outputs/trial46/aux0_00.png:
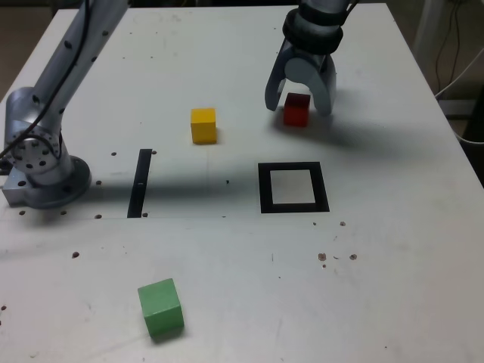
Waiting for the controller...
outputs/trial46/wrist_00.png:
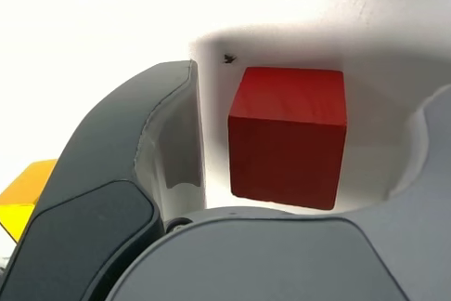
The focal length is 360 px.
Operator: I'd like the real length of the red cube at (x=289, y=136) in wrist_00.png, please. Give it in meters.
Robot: 0.055
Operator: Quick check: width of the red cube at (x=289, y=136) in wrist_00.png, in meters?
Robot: 0.038
